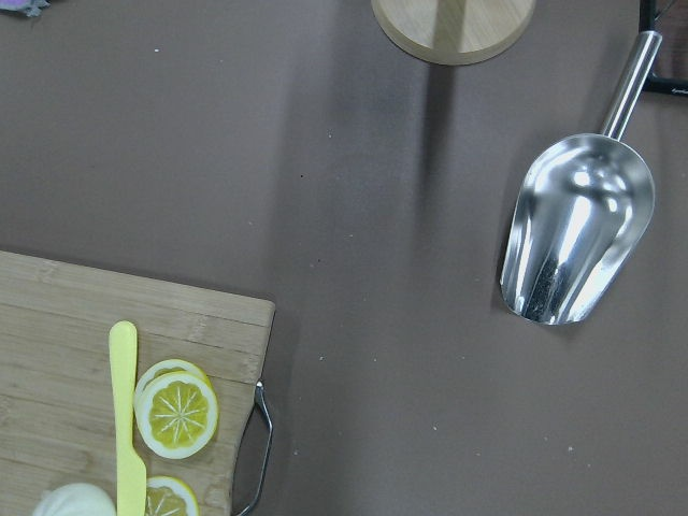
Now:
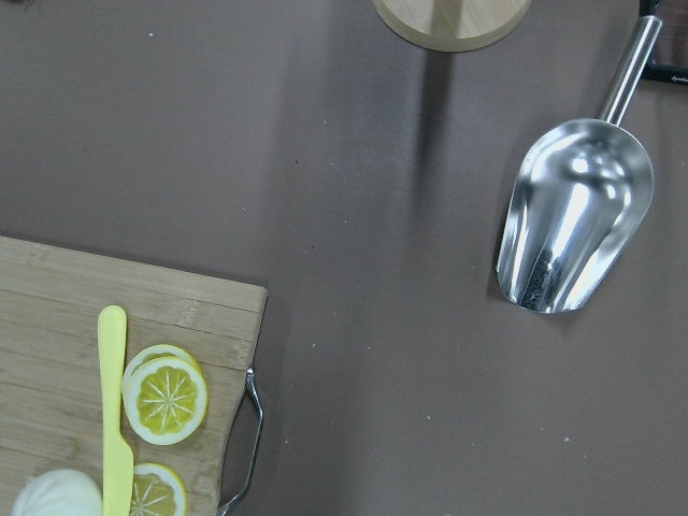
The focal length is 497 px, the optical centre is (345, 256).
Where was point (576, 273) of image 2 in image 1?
[579, 285]
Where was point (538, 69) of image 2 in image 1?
[539, 81]
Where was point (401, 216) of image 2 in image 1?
[406, 229]
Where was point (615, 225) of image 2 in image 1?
[617, 237]
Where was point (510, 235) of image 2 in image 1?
[513, 248]
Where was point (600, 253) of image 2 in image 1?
[603, 264]
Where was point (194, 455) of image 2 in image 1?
[205, 468]
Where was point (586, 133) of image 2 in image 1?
[588, 148]
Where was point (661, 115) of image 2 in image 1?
[661, 126]
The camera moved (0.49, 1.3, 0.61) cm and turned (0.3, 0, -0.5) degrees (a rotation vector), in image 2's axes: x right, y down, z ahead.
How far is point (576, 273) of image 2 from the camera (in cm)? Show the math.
Match in image 1: (579, 285)
Lens distortion: small
Corrected for the turn = (579, 285) rotated by (-0.3, 0, 0.5) degrees = (579, 290)
Shift in y = 290 - 273 = 17 px
Pixels from centre = 290 - 256 = 34 px
Depth = (focal length · move down - pixels from centre · move ahead) / shift = (497 · 1.3 - 34 · 0.61) / 17 = (646.1 - 20.74) / 17 = 625.36 / 17 = 36.8 cm
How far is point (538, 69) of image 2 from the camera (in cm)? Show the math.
Match in image 1: (539, 81)
Lens distortion: small
Corrected for the turn = (539, 81) rotated by (-0.3, 0, 0.5) degrees = (540, 86)
Shift in y = 86 - 69 = 17 px
Pixels from centre = 86 - 256 = -170 px
Depth = (focal length · move down - pixels from centre · move ahead) / shift = (497 · 1.3 - (-170) · 0.61) / 17 = (646.1 - (-103.7)) / 17 = 749.8 / 17 = 44.1 cm
